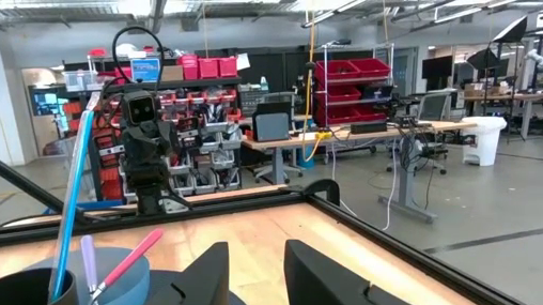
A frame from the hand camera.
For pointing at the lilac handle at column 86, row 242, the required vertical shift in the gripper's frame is down.
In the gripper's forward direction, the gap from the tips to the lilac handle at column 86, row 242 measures 32.3 cm.
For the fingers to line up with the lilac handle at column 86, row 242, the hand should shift 19.6 cm left.
